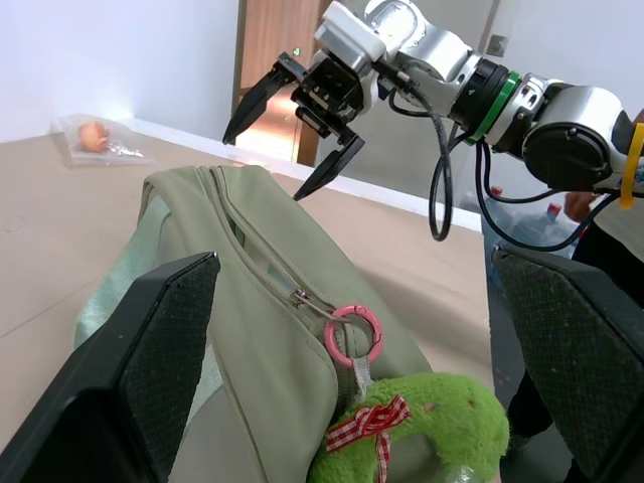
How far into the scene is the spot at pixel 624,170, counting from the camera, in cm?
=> 28.6
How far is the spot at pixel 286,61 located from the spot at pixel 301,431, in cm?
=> 28.1
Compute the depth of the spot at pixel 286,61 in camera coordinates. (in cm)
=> 32.2
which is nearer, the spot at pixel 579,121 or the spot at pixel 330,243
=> spot at pixel 330,243
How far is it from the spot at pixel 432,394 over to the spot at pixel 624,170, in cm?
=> 24.7
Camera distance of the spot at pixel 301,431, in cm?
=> 14.7
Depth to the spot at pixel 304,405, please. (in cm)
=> 15.3
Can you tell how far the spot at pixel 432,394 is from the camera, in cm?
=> 15.2
